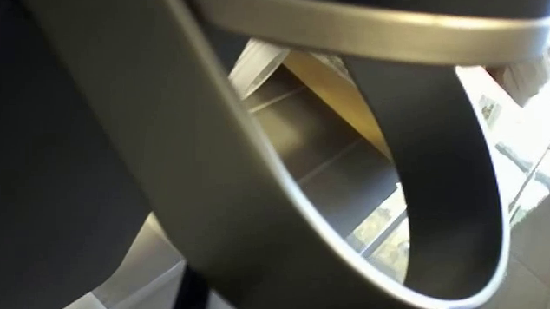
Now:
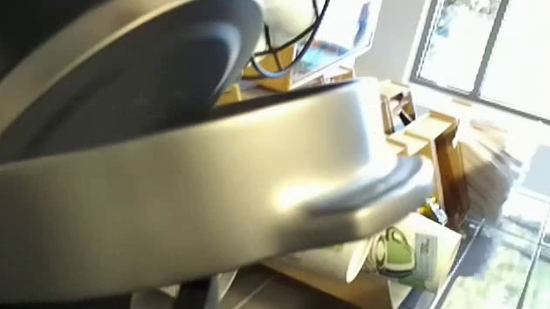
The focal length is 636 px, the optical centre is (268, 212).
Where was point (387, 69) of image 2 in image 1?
out of view
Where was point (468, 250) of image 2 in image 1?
hidden
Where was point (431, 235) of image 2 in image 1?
[496, 102]
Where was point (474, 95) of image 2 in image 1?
out of view
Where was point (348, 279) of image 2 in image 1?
hidden
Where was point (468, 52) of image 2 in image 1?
out of view
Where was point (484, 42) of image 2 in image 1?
out of view
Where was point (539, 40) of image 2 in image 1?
out of view
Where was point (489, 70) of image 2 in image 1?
out of view
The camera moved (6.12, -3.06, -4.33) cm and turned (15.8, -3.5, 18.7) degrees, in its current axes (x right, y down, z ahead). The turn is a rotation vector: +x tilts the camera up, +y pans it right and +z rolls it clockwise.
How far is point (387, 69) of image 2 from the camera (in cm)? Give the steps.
Match in image 1: out of view, so can't triangulate
Depth by eye ≈ 363.2 cm
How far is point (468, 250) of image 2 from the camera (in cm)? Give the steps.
Match in image 1: hidden, so can't triangulate
Depth by eye ≈ 107.8 cm
